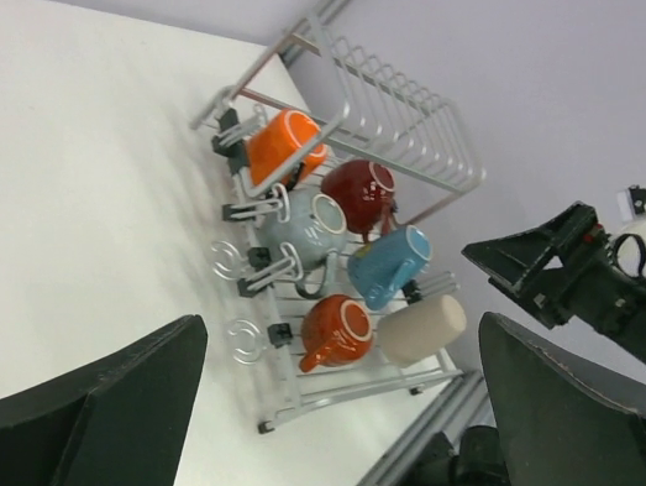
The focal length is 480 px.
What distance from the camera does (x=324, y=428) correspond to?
580 millimetres

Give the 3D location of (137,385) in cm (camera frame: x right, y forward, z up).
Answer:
(-3.9, 10.1, -3.0)

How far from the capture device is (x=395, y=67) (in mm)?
885

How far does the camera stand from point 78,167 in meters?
0.527

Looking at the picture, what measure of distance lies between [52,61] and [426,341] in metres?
0.566

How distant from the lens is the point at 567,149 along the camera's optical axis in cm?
74.0

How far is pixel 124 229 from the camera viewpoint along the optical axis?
52.9 cm

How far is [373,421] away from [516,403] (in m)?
0.571

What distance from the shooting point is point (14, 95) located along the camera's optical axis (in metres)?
0.519

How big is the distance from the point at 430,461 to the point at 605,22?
0.666 m

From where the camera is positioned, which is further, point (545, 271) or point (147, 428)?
point (545, 271)

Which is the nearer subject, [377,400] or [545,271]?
[545,271]

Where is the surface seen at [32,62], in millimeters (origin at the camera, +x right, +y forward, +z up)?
(-326, 556, 202)

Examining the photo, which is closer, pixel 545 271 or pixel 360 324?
pixel 545 271

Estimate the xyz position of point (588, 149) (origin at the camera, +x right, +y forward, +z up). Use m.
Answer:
(0.403, 0.722, 0.142)

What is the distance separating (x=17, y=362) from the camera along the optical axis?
39.7cm

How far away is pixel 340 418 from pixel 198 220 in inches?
12.11

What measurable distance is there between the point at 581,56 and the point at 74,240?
723 mm

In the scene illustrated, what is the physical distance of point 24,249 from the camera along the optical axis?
44.6cm

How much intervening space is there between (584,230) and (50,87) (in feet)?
1.909

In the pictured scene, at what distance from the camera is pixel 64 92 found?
56.6 cm

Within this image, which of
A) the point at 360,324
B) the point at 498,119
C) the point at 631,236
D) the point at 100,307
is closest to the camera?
the point at 631,236

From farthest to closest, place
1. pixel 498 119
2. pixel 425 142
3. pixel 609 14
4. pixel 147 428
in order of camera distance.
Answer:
pixel 498 119 → pixel 609 14 → pixel 425 142 → pixel 147 428
